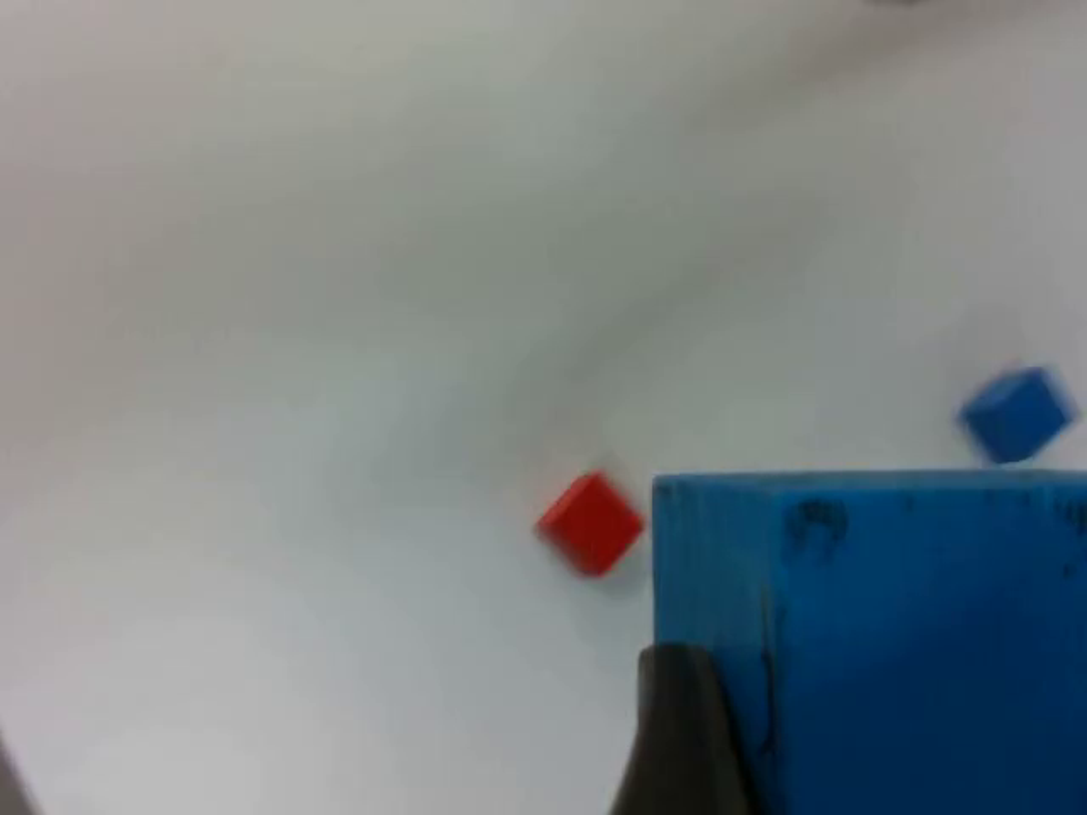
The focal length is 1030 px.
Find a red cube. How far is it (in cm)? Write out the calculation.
Location: (593, 522)
Edge pixels: (562, 555), (624, 493)
Apparent span = √((624 - 562)² + (555 - 493)²) = 88 px
True span ≈ 3.4 cm
Depth = focal length · true span / apparent span = 1030 · 3.4 / 88 = 39.8 cm
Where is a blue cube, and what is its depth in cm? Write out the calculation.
Location: (1018, 413)
Edge pixels: (993, 379), (1041, 449)
Apparent span = √((1041 - 993)² + (449 - 379)²) = 85 px
True span ≈ 3.9 cm
Depth = focal length · true span / apparent span = 1030 · 3.9 / 85 = 47.3 cm
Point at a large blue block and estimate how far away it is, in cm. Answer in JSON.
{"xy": [901, 646], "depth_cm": 8.9}
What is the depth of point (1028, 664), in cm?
9.0
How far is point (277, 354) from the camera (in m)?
0.40
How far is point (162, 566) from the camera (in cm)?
38.2
